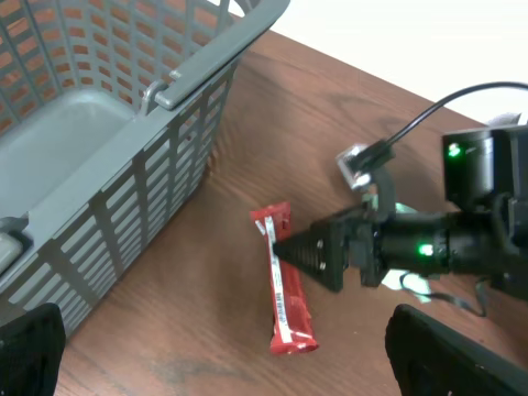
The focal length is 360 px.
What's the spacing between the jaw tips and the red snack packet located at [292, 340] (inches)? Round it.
12in

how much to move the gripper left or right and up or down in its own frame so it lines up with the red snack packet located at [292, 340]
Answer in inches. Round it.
right 3in and down 9in

